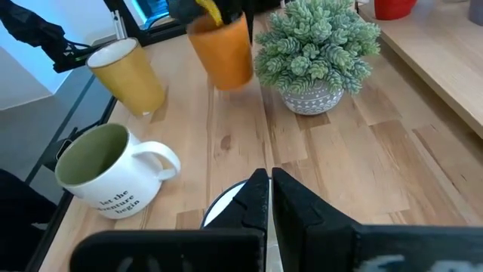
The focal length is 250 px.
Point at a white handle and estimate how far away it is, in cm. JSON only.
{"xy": [155, 147], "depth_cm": 28.5}
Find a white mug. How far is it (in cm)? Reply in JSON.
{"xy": [111, 172], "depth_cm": 26.5}
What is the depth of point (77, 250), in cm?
3.5
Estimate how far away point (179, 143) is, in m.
0.396
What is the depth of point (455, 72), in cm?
28.6
